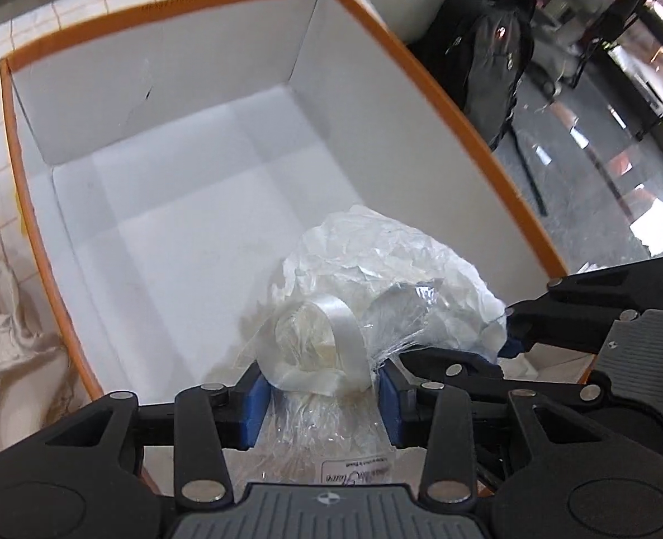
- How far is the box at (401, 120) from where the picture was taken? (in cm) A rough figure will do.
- About 25 cm from the camera.
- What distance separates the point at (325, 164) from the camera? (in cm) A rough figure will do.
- The point at (325, 164) sits about 31 cm away.
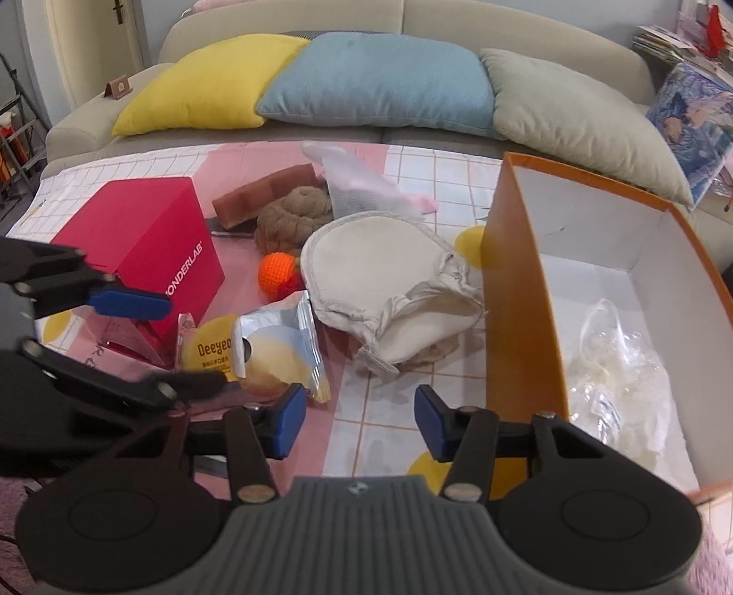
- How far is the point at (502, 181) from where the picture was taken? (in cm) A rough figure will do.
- About 29 cm from the camera.
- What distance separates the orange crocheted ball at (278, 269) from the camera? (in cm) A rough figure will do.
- The orange crocheted ball at (278, 269) sits about 30 cm away.
